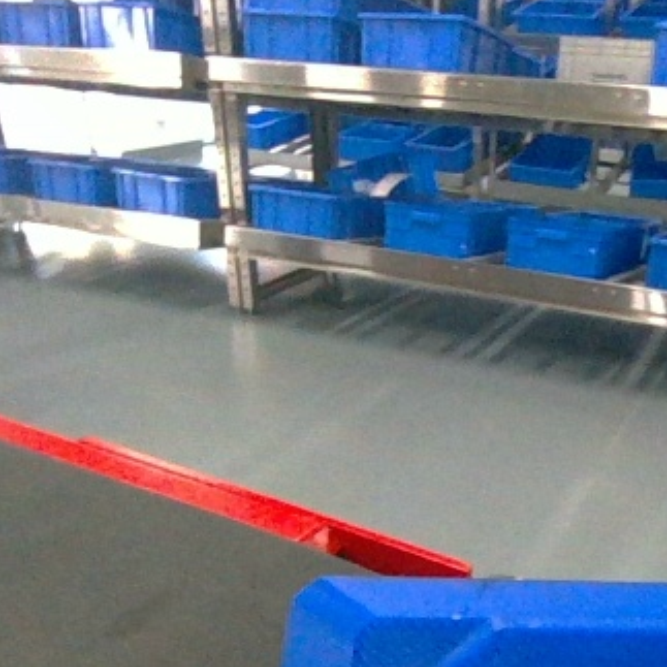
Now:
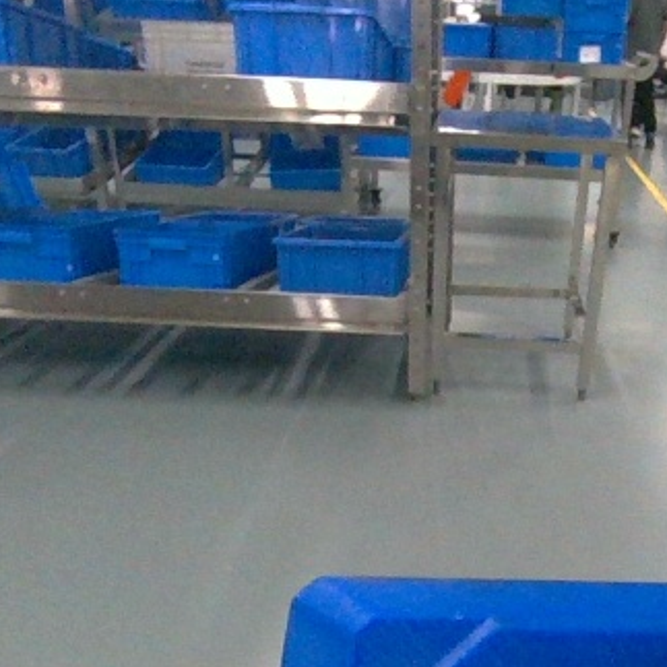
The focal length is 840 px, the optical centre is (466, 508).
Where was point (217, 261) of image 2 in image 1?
[593, 253]
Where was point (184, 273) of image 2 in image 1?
[561, 262]
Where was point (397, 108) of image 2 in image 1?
out of view
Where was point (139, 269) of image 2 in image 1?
[523, 254]
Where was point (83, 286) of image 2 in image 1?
[473, 263]
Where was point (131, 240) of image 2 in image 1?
[521, 228]
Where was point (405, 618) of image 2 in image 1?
on the gripper
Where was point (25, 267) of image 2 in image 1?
[428, 243]
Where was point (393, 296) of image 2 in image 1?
out of view
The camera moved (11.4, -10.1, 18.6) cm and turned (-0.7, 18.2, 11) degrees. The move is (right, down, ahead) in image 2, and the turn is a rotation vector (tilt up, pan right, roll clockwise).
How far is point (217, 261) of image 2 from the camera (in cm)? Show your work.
Same point in image 1: (593, 253)
Lens distortion: small
Without the rotation = (593, 253) rotated by (0.7, -18.2, -11) degrees = (272, 245)
Parallax in x = 272 - 217 = 55 px
Pixels from centre = 272 - 466 = -194 px
Depth = (focal length · move right - pixels from centre · move ahead) / parallax = (840 · 11.4 - (-194) · 18.6) / 55 = (9576 - (-3608.4)) / 55 = 13184.4 / 55 = 239.7 cm
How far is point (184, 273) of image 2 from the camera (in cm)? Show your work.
Same point in image 1: (561, 262)
Lens distortion: small
Without the rotation = (561, 262) rotated by (0.7, -18.2, -11) degrees = (241, 257)
Parallax in x = 241 - 184 = 57 px
Pixels from centre = 241 - 466 = -225 px
Depth = (focal length · move right - pixels from centre · move ahead) / parallax = (840 · 11.4 - (-225) · 18.6) / 57 = (9576 - (-4185)) / 57 = 13761 / 57 = 241.4 cm
